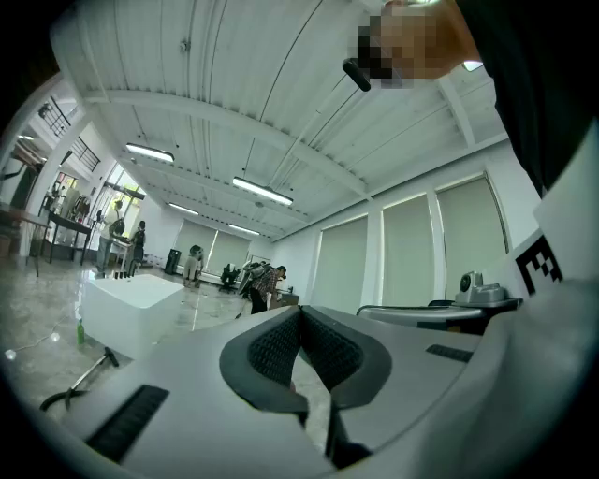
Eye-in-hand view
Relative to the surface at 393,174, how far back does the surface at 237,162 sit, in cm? about 40 cm
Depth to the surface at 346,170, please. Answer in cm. about 213 cm
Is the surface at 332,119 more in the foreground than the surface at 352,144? yep
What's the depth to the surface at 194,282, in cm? about 438 cm
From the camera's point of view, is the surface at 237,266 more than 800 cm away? nope
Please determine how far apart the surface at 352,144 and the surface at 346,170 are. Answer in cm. about 50 cm
